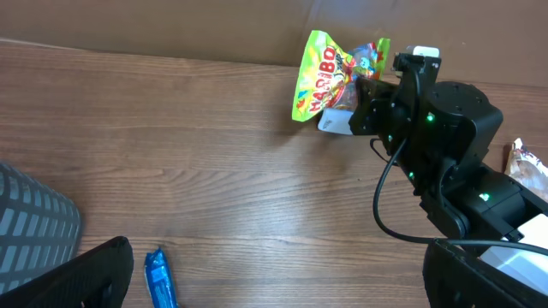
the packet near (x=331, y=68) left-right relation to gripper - Right
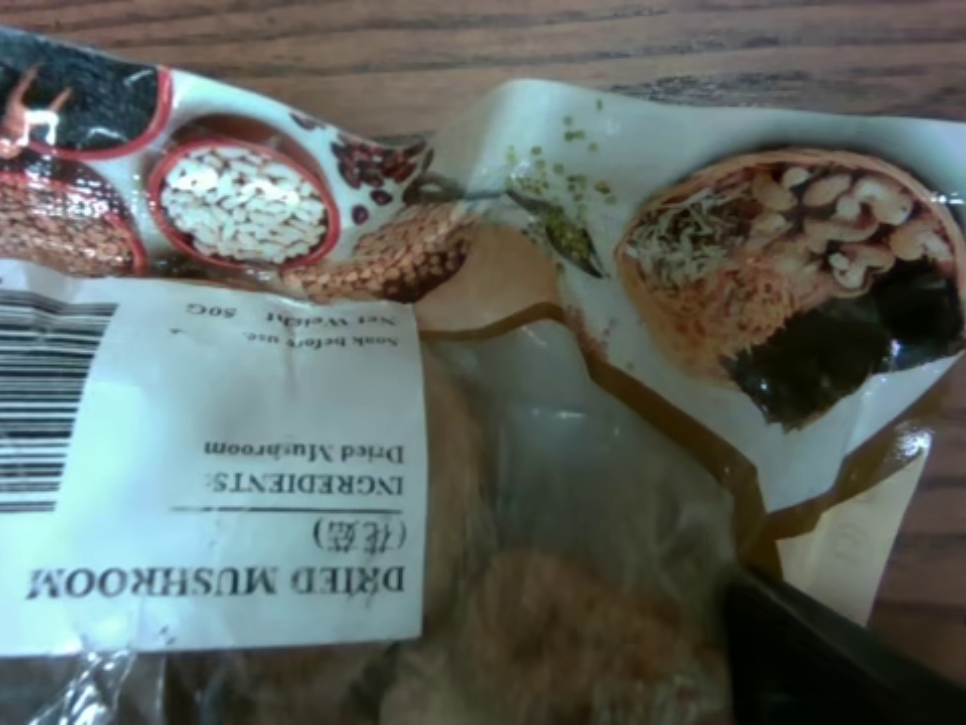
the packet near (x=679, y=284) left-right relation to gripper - Right
